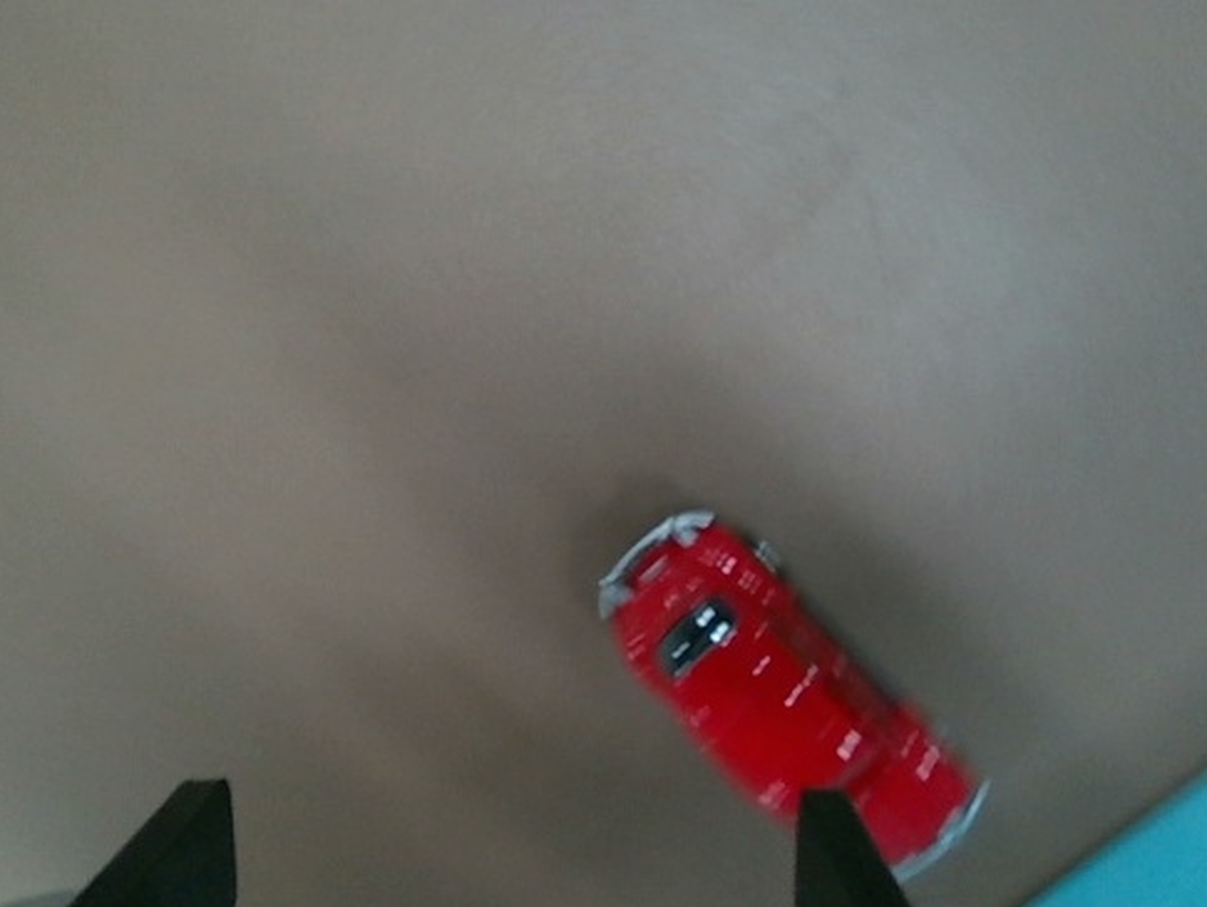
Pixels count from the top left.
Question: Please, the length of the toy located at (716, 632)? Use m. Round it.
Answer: 0.11 m.

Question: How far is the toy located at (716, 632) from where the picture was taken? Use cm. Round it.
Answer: 23 cm.

